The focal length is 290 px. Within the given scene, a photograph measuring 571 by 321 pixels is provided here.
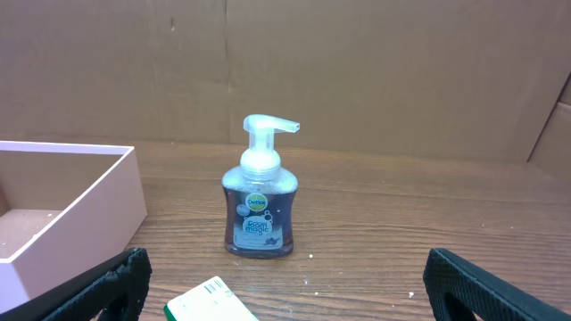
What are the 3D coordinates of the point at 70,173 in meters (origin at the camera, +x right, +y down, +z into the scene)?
(-0.273, 0.018, 0.369)

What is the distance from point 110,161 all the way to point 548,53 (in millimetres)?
766

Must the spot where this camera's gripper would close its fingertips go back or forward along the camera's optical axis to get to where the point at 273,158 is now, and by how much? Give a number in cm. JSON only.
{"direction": "forward", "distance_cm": 20.5}

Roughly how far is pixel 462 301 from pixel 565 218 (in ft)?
1.821

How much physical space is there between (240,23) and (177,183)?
0.306m

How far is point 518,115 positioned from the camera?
1.953 feet

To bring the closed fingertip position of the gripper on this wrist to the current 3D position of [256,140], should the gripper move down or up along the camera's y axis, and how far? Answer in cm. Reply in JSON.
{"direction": "up", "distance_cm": 5.4}

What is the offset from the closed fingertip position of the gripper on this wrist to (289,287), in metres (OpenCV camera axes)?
(0.007, 0.102, 0.213)

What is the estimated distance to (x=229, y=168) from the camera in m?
0.538

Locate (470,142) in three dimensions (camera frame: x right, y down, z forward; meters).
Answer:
(0.407, -0.037, 0.624)

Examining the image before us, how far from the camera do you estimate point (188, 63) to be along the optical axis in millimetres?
557

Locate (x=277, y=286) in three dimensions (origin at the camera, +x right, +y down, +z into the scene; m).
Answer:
(-0.006, 0.136, 0.308)

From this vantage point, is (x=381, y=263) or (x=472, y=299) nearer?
(x=472, y=299)

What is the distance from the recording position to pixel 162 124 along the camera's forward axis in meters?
0.616

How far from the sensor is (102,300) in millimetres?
73

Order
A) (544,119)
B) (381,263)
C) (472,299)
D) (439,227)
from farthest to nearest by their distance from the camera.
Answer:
(544,119), (439,227), (381,263), (472,299)

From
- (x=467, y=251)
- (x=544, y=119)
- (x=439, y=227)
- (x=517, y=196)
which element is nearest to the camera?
(x=467, y=251)

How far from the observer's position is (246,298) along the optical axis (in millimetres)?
293

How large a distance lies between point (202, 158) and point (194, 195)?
5.30 inches

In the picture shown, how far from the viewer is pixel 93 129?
62.6 cm

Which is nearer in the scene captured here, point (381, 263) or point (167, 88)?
point (381, 263)

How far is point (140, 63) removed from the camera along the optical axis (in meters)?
0.558

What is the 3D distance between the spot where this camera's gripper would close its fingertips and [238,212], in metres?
0.229

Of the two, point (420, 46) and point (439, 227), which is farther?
point (420, 46)

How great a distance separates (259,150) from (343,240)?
0.585ft

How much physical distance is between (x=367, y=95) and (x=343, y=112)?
0.184 ft

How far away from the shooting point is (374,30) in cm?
52.8
